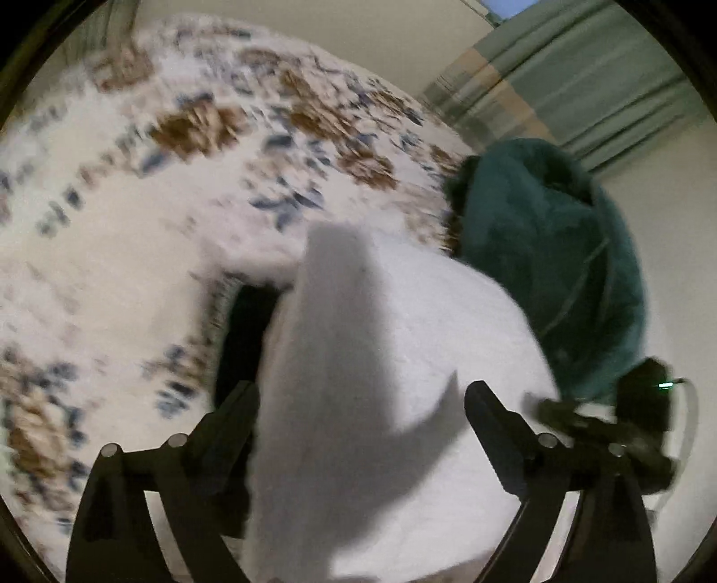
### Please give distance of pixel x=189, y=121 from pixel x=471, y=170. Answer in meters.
Approx. 0.664 meters

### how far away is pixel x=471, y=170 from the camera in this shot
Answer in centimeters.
Approx. 63.4 centimeters

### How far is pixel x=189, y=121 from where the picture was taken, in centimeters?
Approx. 30.0 centimeters

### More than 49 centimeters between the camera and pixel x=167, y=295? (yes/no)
No

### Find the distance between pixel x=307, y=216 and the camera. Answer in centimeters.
Approx. 36.9 centimeters

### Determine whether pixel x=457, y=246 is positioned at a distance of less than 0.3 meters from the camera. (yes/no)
No

